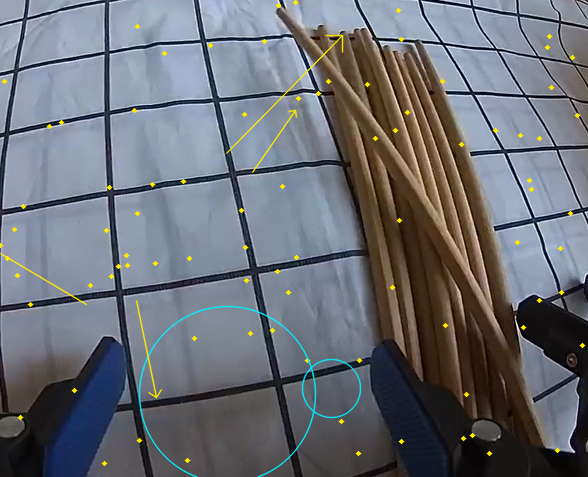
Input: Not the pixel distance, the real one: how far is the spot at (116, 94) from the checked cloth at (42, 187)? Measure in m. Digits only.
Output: 0.052
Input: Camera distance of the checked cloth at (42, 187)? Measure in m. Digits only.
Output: 0.141
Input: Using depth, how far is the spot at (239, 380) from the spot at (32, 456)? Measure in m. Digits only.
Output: 0.075
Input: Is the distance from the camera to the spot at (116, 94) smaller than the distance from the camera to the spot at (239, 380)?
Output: No
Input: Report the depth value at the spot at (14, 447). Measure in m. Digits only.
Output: 0.061
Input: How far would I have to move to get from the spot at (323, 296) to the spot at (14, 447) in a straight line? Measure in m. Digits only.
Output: 0.109
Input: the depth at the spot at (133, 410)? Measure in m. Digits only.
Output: 0.120
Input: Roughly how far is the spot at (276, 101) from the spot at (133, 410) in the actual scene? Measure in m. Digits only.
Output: 0.136
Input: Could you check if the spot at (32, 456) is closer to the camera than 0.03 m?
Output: No
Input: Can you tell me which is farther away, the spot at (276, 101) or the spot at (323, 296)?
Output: spot at (276, 101)
